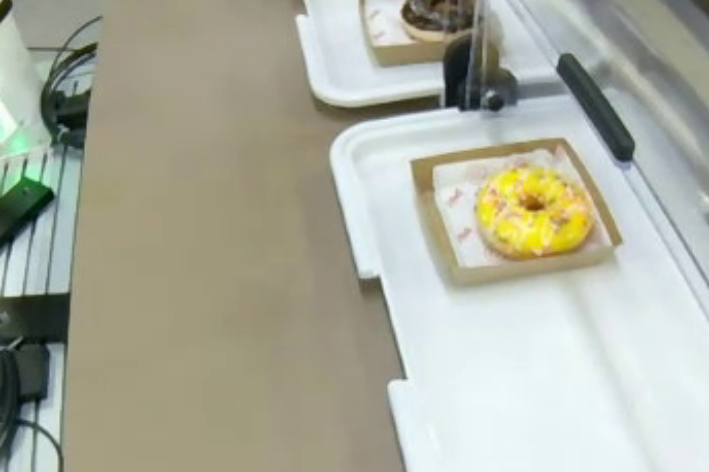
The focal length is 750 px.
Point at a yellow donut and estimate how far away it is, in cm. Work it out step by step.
Location: (532, 213)
Opposite edges: (477, 213), (592, 213)
Apparent span = 592 − 477 = 115 px
Physical span ≈ 9.3 cm
Depth = focal length × physical span ÷ apparent span = 750 × 9.3 ÷ 115 = 60.7 cm
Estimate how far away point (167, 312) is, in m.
0.595
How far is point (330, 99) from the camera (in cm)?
70.3
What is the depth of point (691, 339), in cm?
52.1
